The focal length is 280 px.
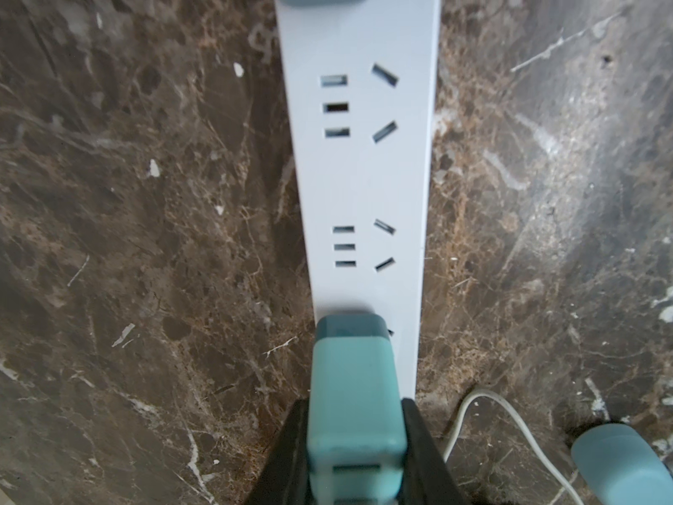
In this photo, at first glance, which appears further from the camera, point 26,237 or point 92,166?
point 26,237

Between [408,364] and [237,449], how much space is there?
166 mm

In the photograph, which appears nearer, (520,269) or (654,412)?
(520,269)

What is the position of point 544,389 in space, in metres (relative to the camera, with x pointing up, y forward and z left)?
(-0.075, 0.157, -0.122)

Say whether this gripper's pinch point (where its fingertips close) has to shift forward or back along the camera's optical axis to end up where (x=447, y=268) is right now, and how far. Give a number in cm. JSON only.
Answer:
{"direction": "forward", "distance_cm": 3.8}

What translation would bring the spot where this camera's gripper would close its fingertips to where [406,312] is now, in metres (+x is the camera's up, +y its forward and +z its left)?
(0.028, 0.014, -0.022)

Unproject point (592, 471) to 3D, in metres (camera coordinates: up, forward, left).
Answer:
(-0.119, 0.155, -0.150)

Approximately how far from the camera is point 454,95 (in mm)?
103

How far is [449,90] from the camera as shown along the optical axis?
103 millimetres

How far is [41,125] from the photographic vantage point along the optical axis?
0.129m

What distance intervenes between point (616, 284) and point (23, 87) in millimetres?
271

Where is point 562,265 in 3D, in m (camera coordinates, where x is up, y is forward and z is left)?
(-0.006, 0.125, -0.106)

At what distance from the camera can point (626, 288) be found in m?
0.126

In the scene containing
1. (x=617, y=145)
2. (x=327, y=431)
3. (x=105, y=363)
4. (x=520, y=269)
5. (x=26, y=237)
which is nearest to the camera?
(x=327, y=431)

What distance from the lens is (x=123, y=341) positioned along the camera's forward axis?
0.587 feet

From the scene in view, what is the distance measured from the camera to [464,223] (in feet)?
0.404

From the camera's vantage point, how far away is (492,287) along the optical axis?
0.134m

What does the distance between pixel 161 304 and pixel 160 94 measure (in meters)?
0.101

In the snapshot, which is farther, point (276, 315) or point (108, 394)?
point (108, 394)

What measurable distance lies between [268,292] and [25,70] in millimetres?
128

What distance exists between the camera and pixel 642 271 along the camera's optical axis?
122 millimetres

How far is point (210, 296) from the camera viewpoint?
157 millimetres

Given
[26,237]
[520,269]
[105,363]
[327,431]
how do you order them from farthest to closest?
[105,363]
[26,237]
[520,269]
[327,431]

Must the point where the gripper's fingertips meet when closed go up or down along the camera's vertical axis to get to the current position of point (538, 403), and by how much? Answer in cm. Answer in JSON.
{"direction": "down", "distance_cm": 3.5}

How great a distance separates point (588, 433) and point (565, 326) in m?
0.079

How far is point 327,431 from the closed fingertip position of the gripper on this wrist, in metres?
0.028

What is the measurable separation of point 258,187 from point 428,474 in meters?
0.113
